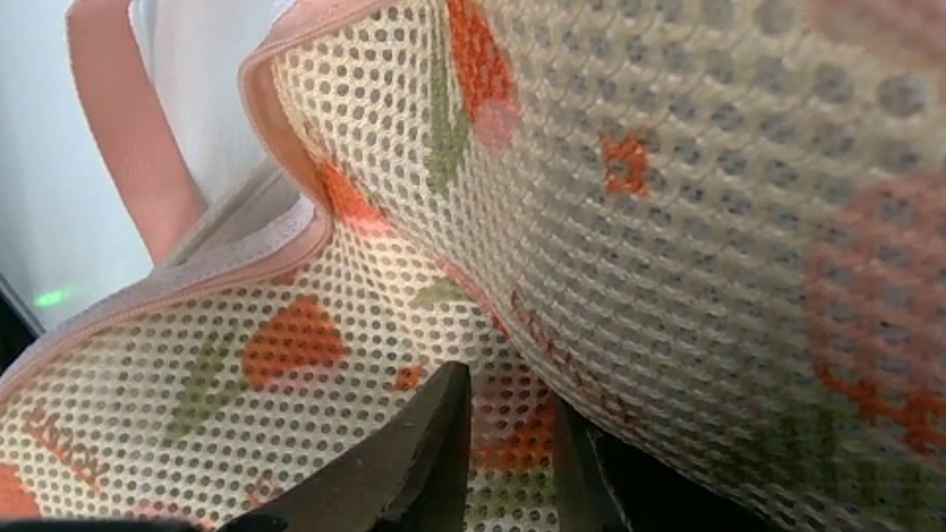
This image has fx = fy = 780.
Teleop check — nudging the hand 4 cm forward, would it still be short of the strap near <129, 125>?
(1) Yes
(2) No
(1) Yes
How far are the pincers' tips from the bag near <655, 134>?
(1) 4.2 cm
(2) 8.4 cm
(2) 8.4 cm
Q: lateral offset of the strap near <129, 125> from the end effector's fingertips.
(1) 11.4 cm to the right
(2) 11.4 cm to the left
(2) 11.4 cm to the left
